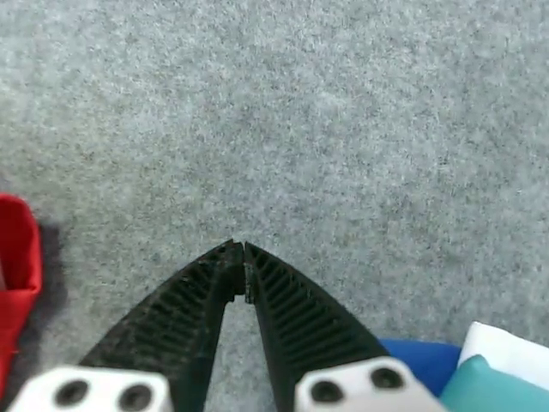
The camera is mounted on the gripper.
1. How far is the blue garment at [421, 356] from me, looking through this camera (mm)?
156 millimetres
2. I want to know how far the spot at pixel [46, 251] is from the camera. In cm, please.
15.8 centimetres
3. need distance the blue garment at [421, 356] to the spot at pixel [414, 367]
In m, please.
0.006 metres
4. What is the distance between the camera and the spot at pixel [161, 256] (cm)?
16.1 centimetres
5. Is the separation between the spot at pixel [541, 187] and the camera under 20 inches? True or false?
True
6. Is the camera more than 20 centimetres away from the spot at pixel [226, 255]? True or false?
False
